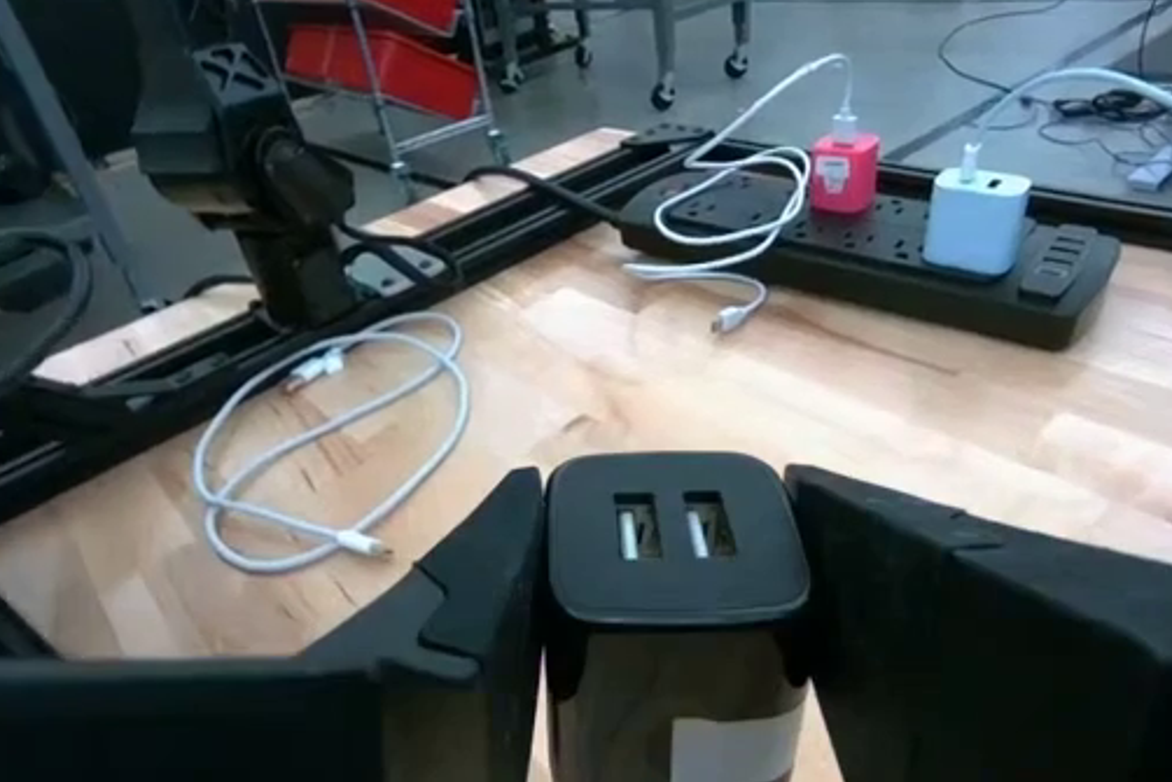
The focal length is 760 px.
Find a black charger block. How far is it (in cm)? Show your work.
Position in the image: (678, 577)
Edges: (547, 619), (799, 619)
Size in pixels = 799 − 547 = 252 px
Physical size ≈ 2.8 cm
Distance from the camera = focal length × physical size / size in pixels = 760 × 2.8 / 252 = 8.4 cm
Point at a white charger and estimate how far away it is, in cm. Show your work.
Position in the image: (979, 199)
Edges: (967, 269), (986, 171)
Size in pixels = √((986 − 967)² + (269 − 171)²) = 100 px
Physical size ≈ 5.0 cm
Distance from the camera = focal length × physical size / size in pixels = 760 × 5.0 / 100 = 38.0 cm
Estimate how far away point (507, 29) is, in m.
3.87
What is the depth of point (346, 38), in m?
2.83
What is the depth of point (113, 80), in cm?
337.0
